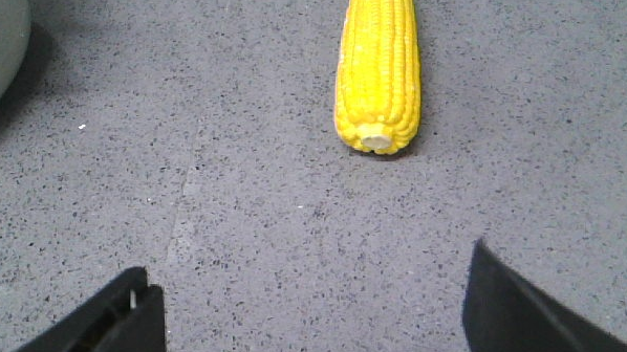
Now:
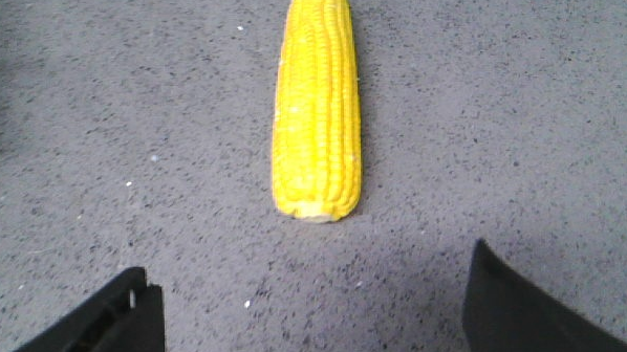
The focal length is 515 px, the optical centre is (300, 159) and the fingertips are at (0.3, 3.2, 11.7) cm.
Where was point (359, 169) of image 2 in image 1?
[418, 101]
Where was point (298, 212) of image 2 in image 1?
[358, 137]
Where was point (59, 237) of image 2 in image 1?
[132, 158]
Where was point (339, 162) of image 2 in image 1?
[400, 89]
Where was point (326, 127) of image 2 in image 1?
[389, 60]
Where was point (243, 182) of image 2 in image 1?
[305, 124]
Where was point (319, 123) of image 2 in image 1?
[383, 56]
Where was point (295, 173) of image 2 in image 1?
[358, 95]
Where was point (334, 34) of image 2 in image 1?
out of view
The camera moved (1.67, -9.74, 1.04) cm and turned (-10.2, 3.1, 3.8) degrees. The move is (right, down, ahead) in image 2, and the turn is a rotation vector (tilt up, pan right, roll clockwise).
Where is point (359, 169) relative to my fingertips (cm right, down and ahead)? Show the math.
Match in image 1: (418, 101)
Lens distortion: small
Corrected for the turn = (418, 101) rotated by (10.2, -3.1, -3.8) degrees = (386, -1)
Disparity in y = -1 - 169 = -170 px
Pixels from centre = -1 - 159 = -160 px
Depth = (focal length · move down - pixels from centre · move ahead) / disparity = (515 · (-9.74) - (-160) · 1.04) / (-170) = (-5016.1 - (-166.4)) / (-170) = -4849.7 / (-170) = 28.5 cm
Right of the camera = (x - centre x) · depth / focal length = (359 - 300) · 28.5 / 515 = 3.3 cm
Down from the camera = (y - centre y) · depth / focal length = (169 - 159) · 28.5 / 515 = 0.6 cm
From the fingertips = (right, down, depth) - fingertips = (3.3, 0.6, 28.5) - (0.3, 3.2, 11.7) = (3.0, -2.6, 16.8) cm
Would closing now pinch that exact spot? no
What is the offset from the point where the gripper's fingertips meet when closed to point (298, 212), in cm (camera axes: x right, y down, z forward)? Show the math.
Match in image 1: (358, 137)
Lens distortion: small
Corrected for the turn = (358, 137) rotated by (10.2, -3.1, -3.8) degrees = (326, 41)
Disparity in y = 41 - 212 = -171 px
Pixels from centre = 41 - 159 = -118 px
Depth = (focal length · move down - pixels from centre · move ahead) / disparity = (515 · (-9.74) - (-118) · 1.04) / (-171) = (-5016.1 - (-122.72)) / (-171) = -4893.38 / (-171) = 28.6 cm
Right of the camera = (x - centre x) · depth / focal length = (298 - 300) · 28.6 / 515 = -0.1 cm
Down from the camera = (y - centre y) · depth / focal length = (212 - 159) · 28.6 / 515 = 2.9 cm
From the fingertips = (right, down, depth) - fingertips = (-0.1, 2.9, 28.6) - (0.3, 3.2, 11.7) = (-0.4, -0.3, 16.9) cm
Would closing now pinch that exact spot? no
